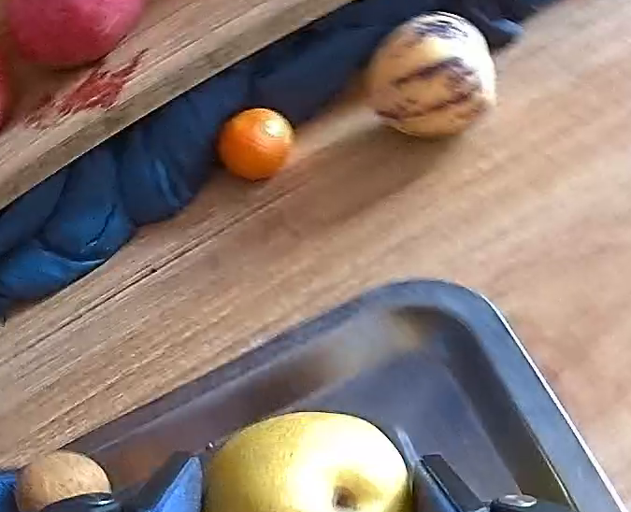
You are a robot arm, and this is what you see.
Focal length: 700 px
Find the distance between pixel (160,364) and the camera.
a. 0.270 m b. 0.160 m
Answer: a. 0.270 m
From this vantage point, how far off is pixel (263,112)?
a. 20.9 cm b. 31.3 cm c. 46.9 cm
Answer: b. 31.3 cm
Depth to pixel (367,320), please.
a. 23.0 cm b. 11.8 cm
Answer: a. 23.0 cm
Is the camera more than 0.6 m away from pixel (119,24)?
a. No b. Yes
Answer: a. No
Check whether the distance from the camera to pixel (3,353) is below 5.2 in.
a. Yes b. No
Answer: b. No
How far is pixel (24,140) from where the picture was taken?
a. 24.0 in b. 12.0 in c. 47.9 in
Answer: b. 12.0 in
